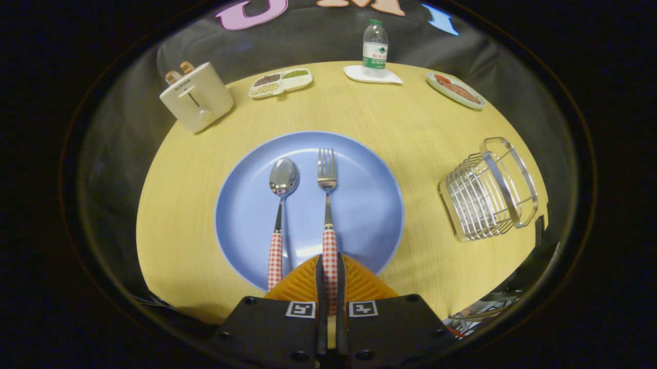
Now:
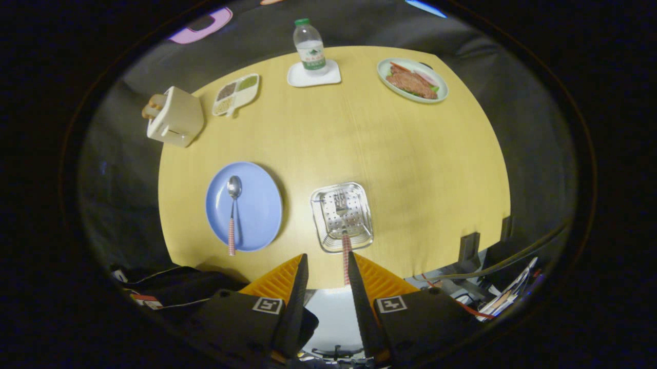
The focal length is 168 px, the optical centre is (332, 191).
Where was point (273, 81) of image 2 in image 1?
[326, 75]
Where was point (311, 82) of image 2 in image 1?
[372, 79]
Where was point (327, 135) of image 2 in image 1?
[415, 122]
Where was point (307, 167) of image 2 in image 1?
[406, 150]
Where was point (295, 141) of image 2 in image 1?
[379, 123]
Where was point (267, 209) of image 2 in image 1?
[357, 209]
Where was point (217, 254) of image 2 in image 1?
[226, 300]
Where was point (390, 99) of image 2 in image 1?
[449, 102]
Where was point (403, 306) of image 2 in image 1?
on the gripper
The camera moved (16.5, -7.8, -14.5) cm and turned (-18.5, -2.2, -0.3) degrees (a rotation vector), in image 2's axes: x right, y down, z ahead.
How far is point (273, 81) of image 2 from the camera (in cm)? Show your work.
Match in image 1: (326, 75)
Lens distortion: too large to triangulate
Estimated depth ≈ 36.1 cm
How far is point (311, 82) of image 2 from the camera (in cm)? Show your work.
Match in image 1: (372, 79)
Lens distortion: too large to triangulate
Estimated depth ≈ 34.0 cm
